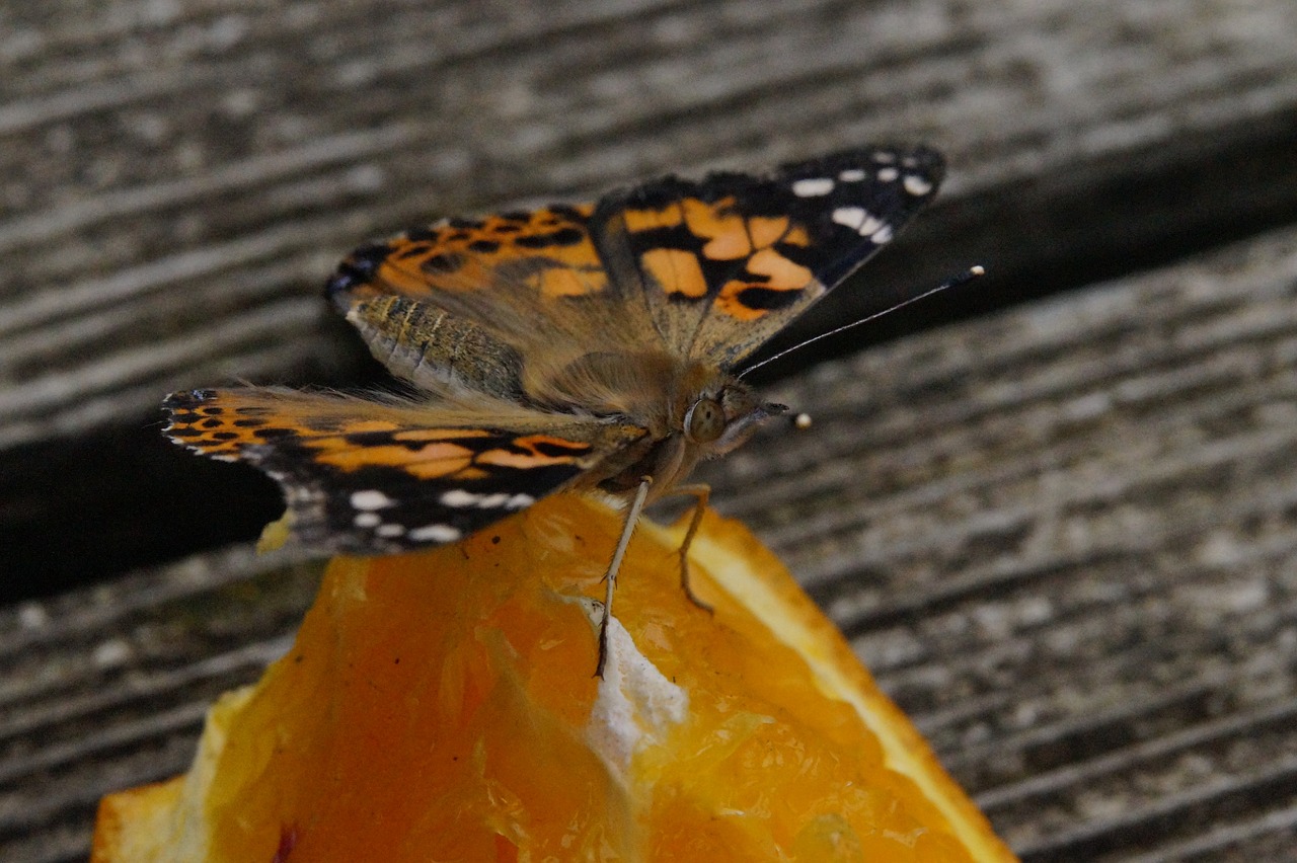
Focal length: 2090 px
1. What is the distance between the camera and the butterfly at [559, 354]?
about 0.156 m
2. At what distance from the camera does the cut orange appear?
about 0.117 m
3. Which one is closer to the lens, the surface at [638, 82] or the surface at [632, 382], in this image?
the surface at [632, 382]
4. Is it more than 0.14 m from the camera to the surface at [296, 6]? (yes/no)
yes
